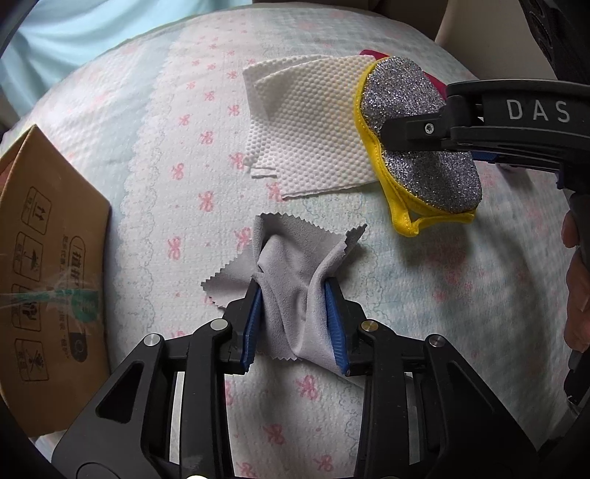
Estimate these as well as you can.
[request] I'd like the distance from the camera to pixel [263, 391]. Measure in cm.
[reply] 10.1 cm
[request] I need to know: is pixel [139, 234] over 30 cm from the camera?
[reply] no
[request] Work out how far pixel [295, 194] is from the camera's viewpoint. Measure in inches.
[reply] 5.7 in
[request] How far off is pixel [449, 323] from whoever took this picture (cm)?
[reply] 11.4 cm
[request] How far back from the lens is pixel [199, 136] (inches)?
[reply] 6.6 in
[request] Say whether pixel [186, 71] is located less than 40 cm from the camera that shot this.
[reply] yes
